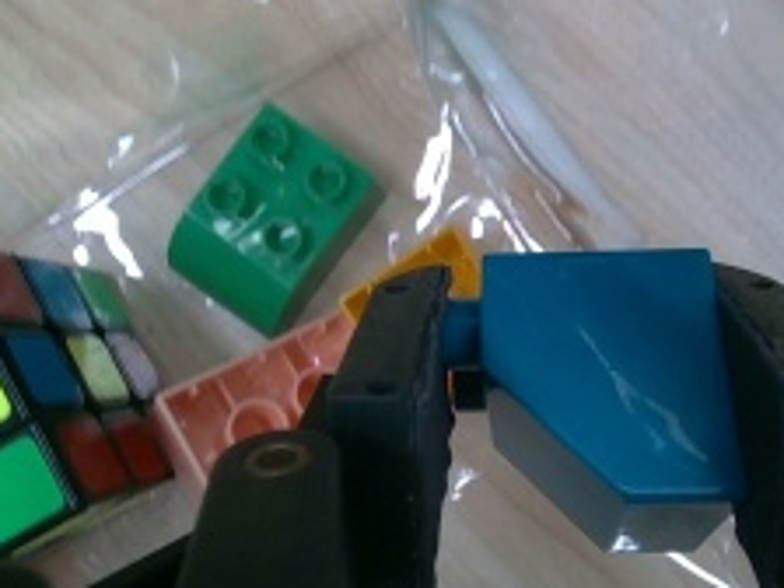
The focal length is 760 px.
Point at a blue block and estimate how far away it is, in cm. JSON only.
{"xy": [600, 334], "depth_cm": 9.6}
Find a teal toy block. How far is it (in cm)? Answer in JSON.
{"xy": [285, 201], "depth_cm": 17.3}
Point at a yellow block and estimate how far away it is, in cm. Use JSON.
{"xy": [435, 246], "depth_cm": 17.1}
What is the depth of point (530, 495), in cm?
18.7
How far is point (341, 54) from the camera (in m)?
0.198
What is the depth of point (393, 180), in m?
0.195
